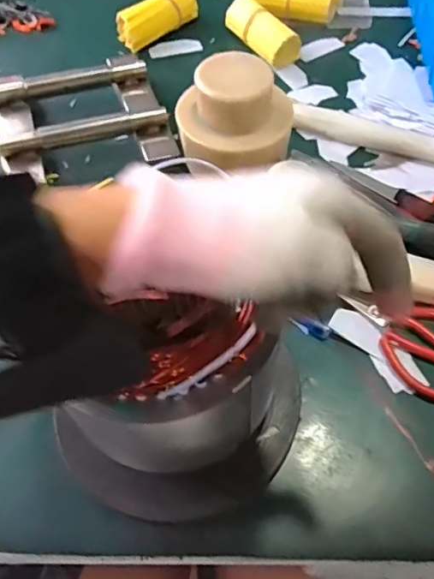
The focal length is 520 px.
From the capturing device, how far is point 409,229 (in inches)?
18.79

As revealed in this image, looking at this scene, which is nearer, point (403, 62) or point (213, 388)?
point (213, 388)

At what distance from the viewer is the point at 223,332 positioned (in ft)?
0.915

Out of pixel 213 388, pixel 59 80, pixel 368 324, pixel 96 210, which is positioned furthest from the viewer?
pixel 59 80

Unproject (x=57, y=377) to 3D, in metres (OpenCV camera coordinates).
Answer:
(-0.062, 0.035, 0.210)

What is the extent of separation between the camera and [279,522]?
39.1 centimetres

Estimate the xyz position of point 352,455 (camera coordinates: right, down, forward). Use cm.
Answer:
(10.9, 13.4, 40.8)

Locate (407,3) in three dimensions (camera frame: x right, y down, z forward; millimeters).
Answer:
(272, -406, 739)

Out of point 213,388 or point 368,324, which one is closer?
point 213,388

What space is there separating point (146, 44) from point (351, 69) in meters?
0.272

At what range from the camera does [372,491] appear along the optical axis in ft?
1.285

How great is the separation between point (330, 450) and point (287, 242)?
26.9cm

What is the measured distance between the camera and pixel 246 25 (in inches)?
27.67

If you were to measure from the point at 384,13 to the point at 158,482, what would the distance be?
0.704 metres

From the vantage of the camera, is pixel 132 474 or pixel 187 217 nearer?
pixel 187 217

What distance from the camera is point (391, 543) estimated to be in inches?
14.78

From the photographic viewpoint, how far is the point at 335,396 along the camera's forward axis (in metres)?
0.435

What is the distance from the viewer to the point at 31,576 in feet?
3.292

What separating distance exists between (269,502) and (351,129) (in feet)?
1.381

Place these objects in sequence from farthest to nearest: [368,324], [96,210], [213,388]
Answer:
[368,324], [213,388], [96,210]

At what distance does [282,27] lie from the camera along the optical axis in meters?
0.672

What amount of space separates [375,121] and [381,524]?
44.3 cm

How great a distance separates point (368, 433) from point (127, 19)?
0.603m
